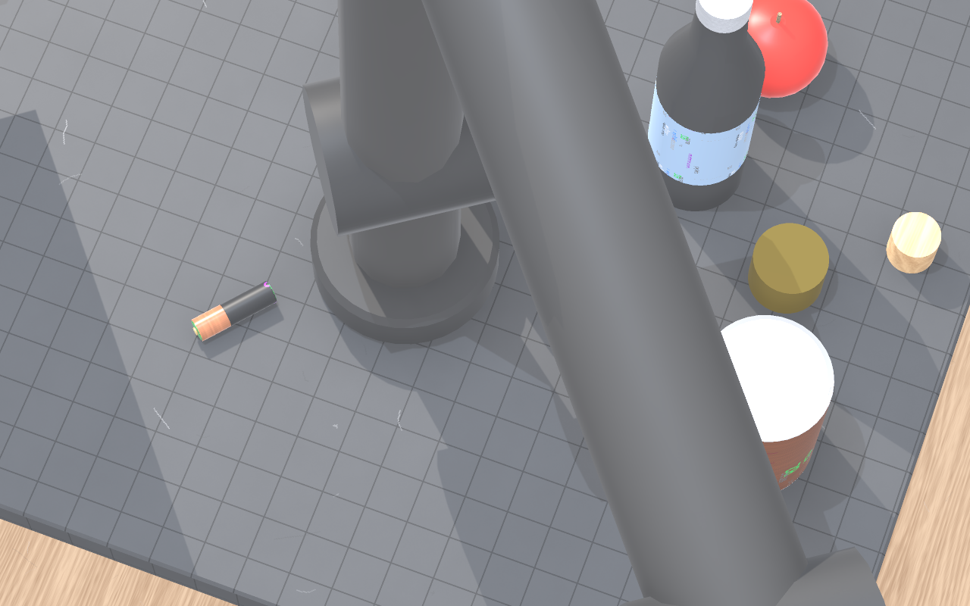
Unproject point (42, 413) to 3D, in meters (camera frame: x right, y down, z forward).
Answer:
(-0.258, 0.065, 1.831)

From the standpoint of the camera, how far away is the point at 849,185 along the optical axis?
74.36 inches

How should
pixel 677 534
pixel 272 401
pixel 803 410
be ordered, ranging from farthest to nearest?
pixel 272 401 → pixel 803 410 → pixel 677 534

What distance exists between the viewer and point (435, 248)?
1.782 meters

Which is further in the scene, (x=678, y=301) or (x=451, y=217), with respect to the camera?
(x=451, y=217)

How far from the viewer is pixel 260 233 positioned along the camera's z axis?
1873 mm

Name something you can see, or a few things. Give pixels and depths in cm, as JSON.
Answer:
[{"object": "bottle", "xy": [706, 104], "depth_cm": 174.6}, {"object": "cylinder", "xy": [788, 268], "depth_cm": 183.4}]

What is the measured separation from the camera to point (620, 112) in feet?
3.951

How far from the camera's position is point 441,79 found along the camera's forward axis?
1.536 m

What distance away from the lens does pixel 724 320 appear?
1.857m

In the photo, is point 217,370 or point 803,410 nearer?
point 803,410

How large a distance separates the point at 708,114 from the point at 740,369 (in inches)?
5.68

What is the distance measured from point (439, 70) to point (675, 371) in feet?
1.228

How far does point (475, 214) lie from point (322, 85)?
0.185 meters

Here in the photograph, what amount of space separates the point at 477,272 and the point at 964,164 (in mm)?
308

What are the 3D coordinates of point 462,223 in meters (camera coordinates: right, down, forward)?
(-0.013, -0.046, 1.839)

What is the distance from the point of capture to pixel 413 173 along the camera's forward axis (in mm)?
1658

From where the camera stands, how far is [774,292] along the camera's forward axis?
6.014 feet
